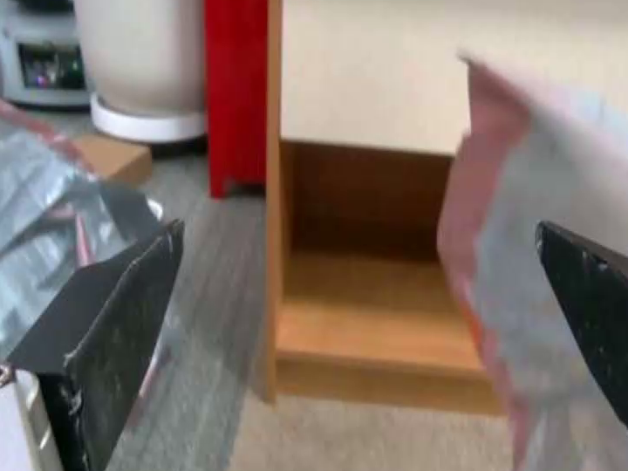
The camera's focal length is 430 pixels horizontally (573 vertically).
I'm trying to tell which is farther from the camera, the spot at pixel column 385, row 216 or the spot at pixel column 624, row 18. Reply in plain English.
The spot at pixel column 385, row 216 is further.
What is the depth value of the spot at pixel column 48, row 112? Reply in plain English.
The spot at pixel column 48, row 112 sits about 132.1 cm away.
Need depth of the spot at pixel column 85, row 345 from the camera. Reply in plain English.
Maybe 7.5 cm.
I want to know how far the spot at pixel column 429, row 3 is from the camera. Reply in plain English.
Estimated at 37.9 cm.
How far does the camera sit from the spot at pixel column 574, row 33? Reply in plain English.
I'd estimate 38.2 cm.
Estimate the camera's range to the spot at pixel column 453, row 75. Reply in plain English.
About 40.2 cm from the camera.
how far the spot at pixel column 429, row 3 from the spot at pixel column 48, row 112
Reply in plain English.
That's roughly 132.8 cm.
